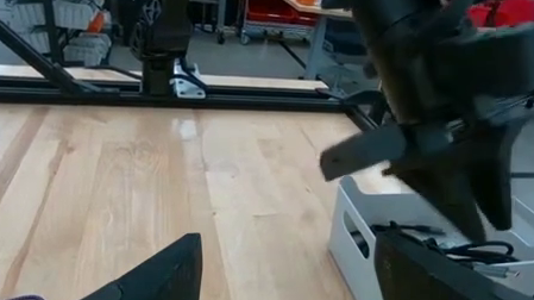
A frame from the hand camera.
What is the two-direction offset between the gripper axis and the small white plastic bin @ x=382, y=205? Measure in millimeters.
134 millimeters right and 116 millimeters down
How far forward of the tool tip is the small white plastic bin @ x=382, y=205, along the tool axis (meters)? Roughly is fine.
0.29 meters
